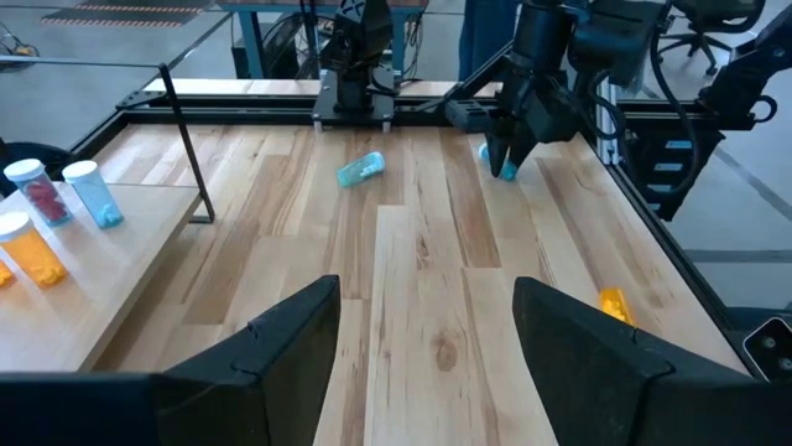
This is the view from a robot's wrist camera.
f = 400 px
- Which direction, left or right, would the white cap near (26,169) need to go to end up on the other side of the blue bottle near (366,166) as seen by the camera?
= right
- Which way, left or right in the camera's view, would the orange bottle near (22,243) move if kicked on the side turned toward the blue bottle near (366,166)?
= left
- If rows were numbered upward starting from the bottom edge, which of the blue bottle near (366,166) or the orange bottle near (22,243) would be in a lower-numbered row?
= the orange bottle
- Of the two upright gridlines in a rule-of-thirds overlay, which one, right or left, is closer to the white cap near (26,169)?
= left
